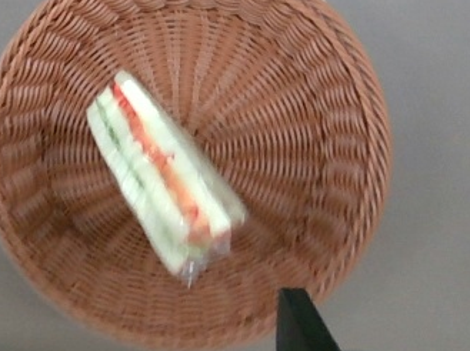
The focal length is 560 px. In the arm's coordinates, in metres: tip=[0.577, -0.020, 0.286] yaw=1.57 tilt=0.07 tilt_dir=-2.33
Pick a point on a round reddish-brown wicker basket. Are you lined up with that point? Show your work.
Round reddish-brown wicker basket: at (239, 50)
Going straight down, the gripper lands at: (155, 165)
Offset right in the picture: about 0.061 m
Offset up in the picture: about 0.073 m
Picture right, in the arm's axes = (cos(yaw), sin(yaw)) = (cos(1.57), sin(1.57)) = (0.001, 1.000)
Picture up, in the arm's axes = (-sin(yaw), cos(yaw)) = (-1.000, 0.001)
Move = offset right * picture right + offset up * picture up = 0.061 * (0.001, 1.000) + 0.073 * (-1.000, 0.001) = (-0.073, 0.061) m
Goal = tip + move = (0.577, -0.020) + (-0.073, 0.061) = (0.504, 0.041) m
Length of the move = sqrt((-0.073)^2 + 0.061^2) = 0.095 m
Lined up (within 0.02 m)? 0.095 >= 0.02, so no
